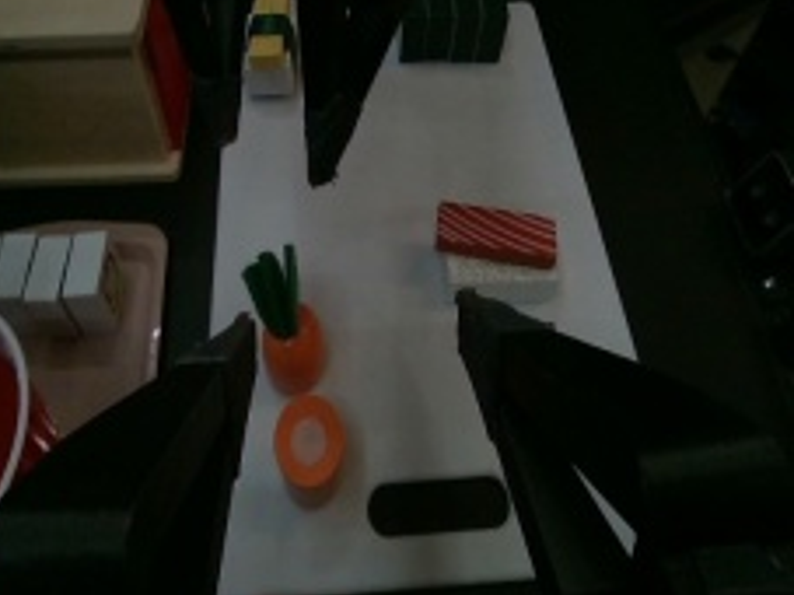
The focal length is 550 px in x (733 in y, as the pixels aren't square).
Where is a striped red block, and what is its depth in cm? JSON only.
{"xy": [466, 229], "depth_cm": 34.9}
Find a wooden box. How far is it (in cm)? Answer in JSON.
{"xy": [33, 5], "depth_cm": 33.7}
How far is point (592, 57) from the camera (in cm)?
47.4
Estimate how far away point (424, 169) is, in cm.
41.7
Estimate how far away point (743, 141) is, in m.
1.370
